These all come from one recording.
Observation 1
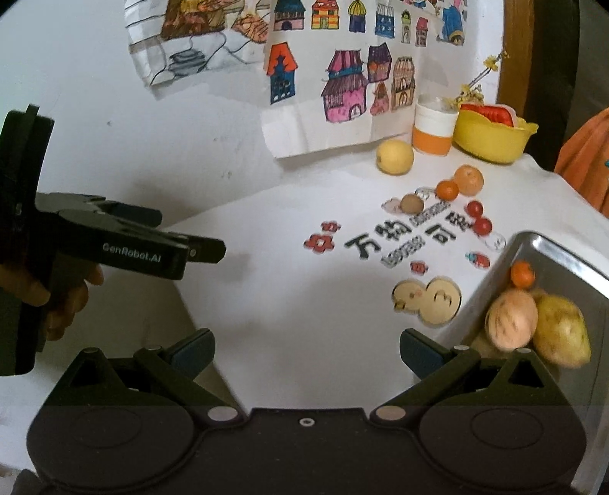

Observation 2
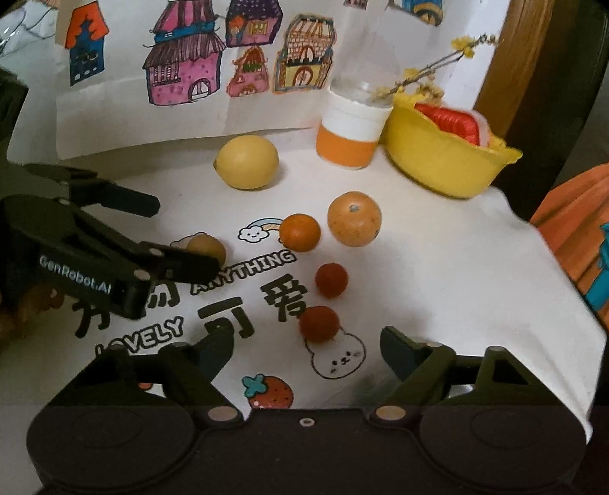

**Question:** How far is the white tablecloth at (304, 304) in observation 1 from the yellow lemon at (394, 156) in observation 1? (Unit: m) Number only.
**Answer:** 0.274

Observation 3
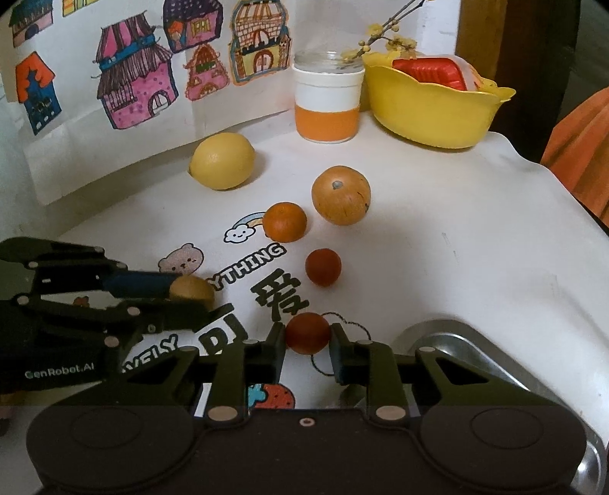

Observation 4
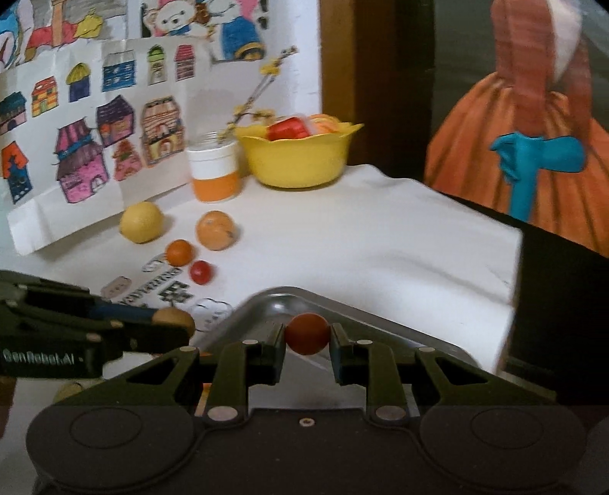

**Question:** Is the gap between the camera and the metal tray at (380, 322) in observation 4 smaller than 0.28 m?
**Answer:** yep

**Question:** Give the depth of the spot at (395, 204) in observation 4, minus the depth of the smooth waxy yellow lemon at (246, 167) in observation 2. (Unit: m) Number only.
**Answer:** 0.168

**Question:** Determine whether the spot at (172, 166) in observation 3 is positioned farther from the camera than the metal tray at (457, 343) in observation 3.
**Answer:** yep

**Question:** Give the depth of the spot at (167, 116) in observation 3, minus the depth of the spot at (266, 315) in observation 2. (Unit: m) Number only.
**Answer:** 0.053

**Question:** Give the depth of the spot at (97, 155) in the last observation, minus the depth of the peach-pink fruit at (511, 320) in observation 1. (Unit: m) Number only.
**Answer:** 0.133

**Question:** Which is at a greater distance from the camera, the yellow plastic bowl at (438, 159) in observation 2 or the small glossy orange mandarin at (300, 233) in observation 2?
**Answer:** yellow plastic bowl

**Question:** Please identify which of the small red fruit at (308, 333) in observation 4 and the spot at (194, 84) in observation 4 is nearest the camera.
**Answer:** small red fruit at (308, 333) in observation 4

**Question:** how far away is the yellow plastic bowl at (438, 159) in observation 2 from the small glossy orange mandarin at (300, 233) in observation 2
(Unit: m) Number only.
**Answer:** 0.210

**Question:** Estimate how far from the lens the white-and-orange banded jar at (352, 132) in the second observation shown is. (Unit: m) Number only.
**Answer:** 0.318

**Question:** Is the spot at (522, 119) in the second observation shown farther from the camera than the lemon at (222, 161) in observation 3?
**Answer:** yep

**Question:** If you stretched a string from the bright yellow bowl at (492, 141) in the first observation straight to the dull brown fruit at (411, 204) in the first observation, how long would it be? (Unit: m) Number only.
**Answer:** 0.290

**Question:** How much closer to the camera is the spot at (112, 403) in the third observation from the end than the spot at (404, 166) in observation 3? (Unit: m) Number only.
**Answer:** 0.251

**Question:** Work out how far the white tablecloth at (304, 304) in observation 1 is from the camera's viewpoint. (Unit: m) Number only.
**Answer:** 0.243

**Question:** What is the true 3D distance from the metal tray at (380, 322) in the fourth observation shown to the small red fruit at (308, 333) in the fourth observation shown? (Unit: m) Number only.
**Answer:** 0.095

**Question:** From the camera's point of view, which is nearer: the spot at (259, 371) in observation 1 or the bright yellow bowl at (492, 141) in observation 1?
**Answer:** spot at (259, 371) in observation 1

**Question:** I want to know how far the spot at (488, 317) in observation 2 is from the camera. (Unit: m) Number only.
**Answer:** 0.224

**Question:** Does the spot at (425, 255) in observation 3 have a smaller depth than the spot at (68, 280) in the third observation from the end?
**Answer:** nope

